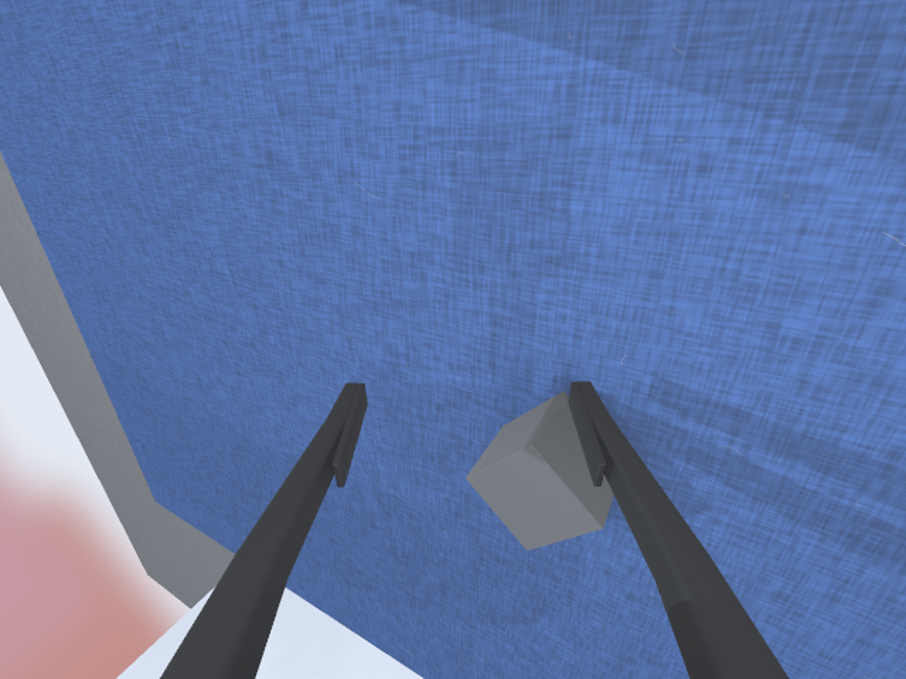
The horizontal and vertical correction to target the surface at (164, 48) is 6 inches to the left and 4 inches up.
The forward distance from the fingertips along the tool axis to the surface at (164, 48) is 5 inches.
In the tool frame, the up-or-down offset from the tool line to the surface at (242, 500) is 10 inches down.
To bring the tool in line with the cube, nudge it right.
